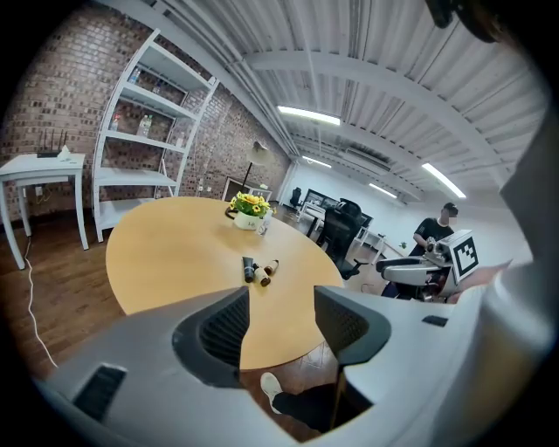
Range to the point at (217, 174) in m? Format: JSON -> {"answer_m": 2.75}
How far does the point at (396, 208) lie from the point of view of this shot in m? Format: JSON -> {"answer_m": 4.56}
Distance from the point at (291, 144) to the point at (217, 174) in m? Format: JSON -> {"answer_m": 3.01}
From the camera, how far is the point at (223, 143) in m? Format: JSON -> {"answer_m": 2.46}
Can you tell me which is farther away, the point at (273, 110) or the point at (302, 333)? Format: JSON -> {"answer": "point at (273, 110)"}
